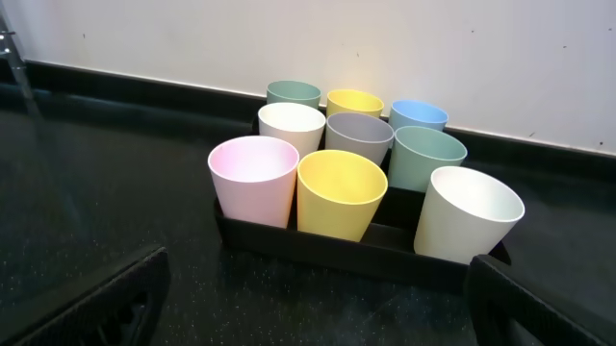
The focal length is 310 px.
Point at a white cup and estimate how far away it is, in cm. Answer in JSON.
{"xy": [452, 224], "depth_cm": 24.5}
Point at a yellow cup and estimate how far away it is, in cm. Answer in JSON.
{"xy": [343, 181], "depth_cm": 30.3}
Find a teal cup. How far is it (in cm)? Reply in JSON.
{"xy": [309, 96], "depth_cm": 44.0}
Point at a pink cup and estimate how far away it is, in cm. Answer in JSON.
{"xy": [253, 161], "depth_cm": 29.5}
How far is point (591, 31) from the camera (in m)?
0.399
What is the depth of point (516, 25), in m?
0.408
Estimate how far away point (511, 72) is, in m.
0.438
